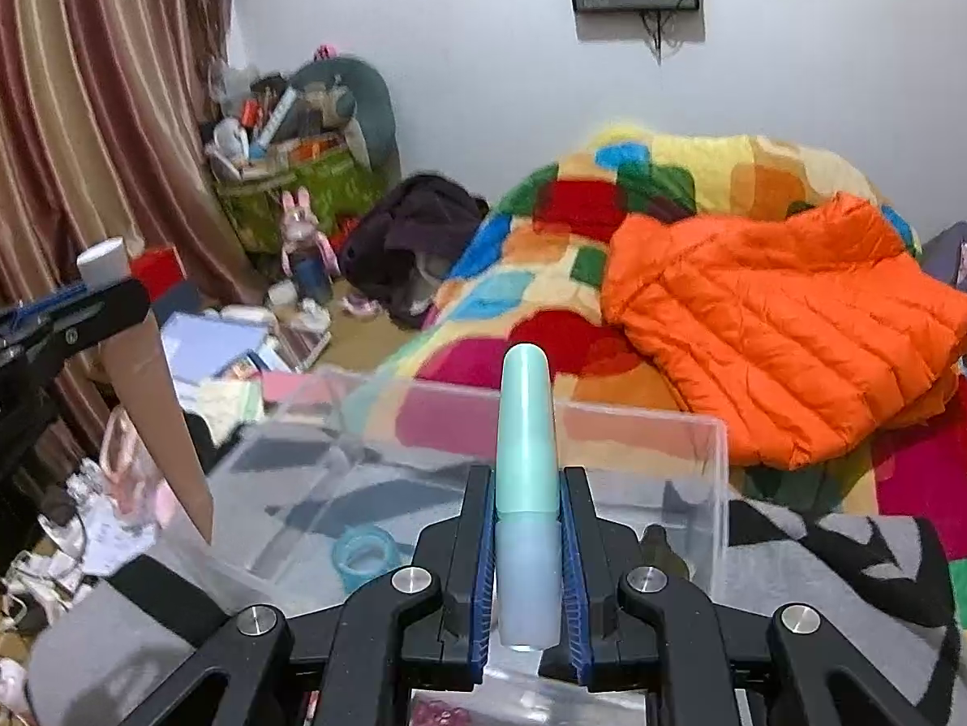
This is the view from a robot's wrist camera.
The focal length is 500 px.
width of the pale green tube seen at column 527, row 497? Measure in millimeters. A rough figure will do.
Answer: roughly 14 mm
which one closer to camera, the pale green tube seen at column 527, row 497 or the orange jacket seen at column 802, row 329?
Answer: the pale green tube
